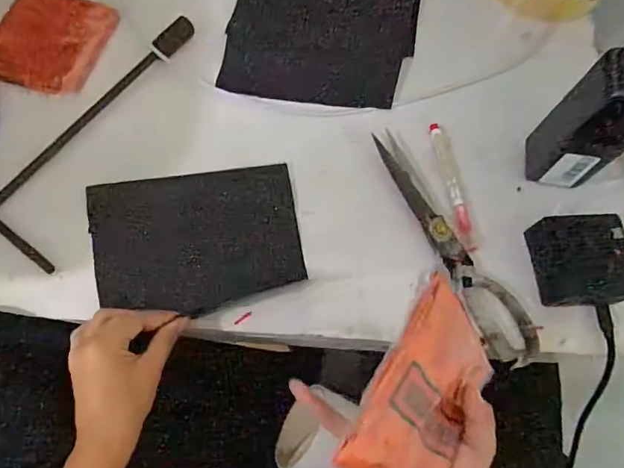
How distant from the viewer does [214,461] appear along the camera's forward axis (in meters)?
0.46

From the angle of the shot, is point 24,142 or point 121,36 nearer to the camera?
point 24,142

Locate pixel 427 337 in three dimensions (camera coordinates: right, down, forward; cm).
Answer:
(6.2, 5.8, 27.8)

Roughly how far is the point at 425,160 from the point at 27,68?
424 mm

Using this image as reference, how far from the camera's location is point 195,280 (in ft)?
1.45

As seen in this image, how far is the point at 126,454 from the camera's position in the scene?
0.32m

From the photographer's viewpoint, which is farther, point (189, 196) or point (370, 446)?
point (189, 196)

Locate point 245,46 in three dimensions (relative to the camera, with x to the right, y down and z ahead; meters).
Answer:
(-0.077, -0.201, 0.537)

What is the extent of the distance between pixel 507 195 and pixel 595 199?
0.07 meters

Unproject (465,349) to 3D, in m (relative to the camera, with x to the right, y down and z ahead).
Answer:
(0.093, 0.074, 0.317)

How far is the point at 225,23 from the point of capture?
54.5 cm

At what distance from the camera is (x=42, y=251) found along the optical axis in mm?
418

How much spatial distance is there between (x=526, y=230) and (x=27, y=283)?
0.47 m

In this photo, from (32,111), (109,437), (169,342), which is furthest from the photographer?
(32,111)

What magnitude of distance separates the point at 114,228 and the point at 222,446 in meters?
0.24

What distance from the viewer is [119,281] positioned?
0.42 meters

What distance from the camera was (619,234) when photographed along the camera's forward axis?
0.47m

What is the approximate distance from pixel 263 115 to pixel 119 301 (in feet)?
0.78

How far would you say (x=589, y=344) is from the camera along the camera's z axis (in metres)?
0.46

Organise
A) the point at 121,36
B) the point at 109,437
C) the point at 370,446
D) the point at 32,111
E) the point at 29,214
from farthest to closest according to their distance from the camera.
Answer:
the point at 121,36 → the point at 32,111 → the point at 29,214 → the point at 109,437 → the point at 370,446

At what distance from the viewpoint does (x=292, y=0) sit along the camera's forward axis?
568mm

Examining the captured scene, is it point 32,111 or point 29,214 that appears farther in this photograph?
point 32,111

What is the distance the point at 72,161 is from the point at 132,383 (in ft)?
0.78
